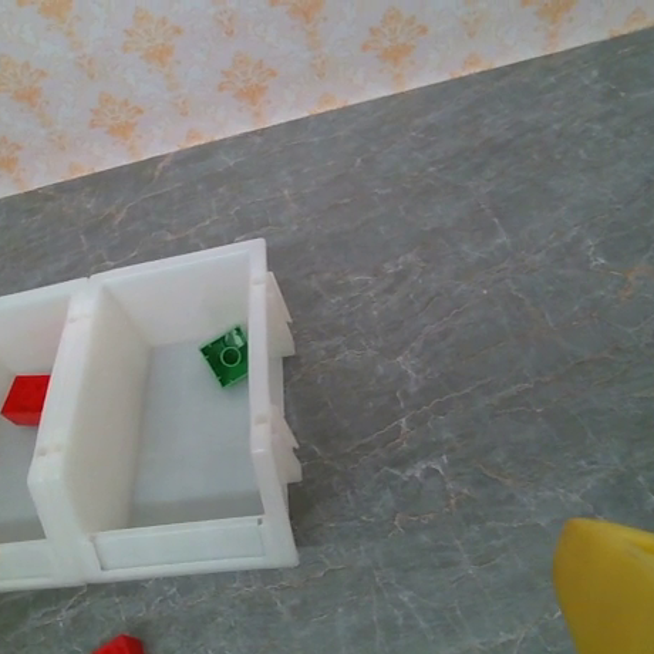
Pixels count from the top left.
Operator: If a text caption were centered exactly between the red square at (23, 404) and the green lego at (226, 354), on which side of the caption would the red square be: left or right?
Robot: left
Operator: If a laser pointer held at the red square put its dot on the green lego at (226, 354), in which direction across the image was it shining, left or right?
Robot: right
